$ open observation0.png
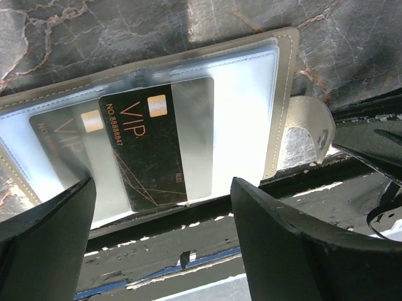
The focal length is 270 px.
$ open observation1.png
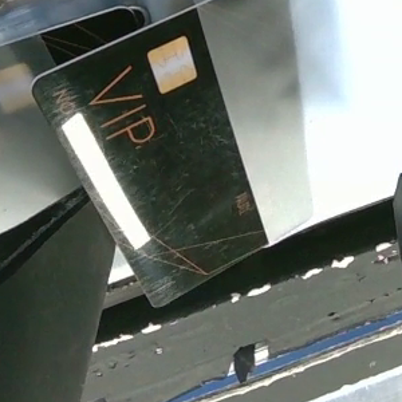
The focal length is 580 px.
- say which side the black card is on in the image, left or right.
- left
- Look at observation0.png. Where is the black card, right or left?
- left
